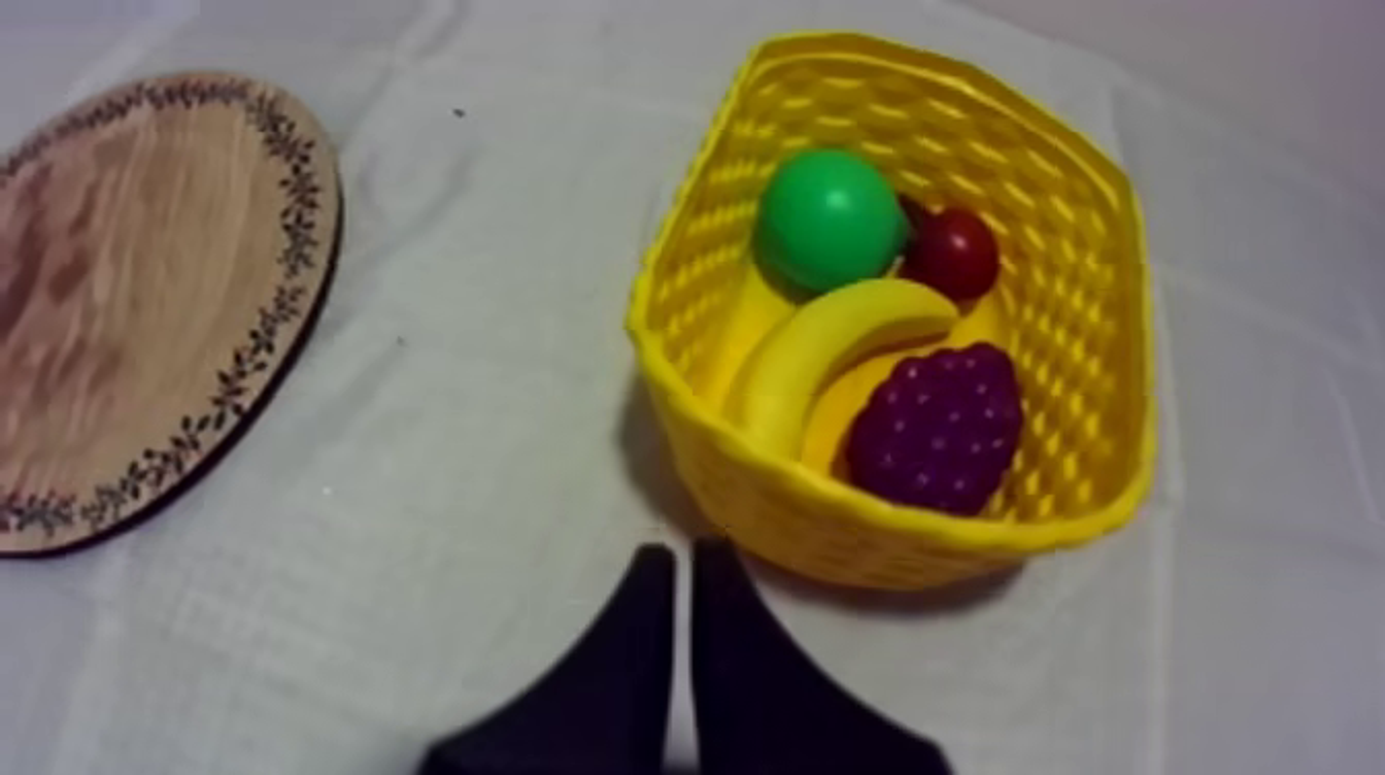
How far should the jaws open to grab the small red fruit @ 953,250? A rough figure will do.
4 centimeters
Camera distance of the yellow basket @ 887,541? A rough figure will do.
22 centimeters
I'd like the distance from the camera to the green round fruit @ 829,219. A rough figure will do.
34 centimeters
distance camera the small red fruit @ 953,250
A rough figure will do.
35 centimeters
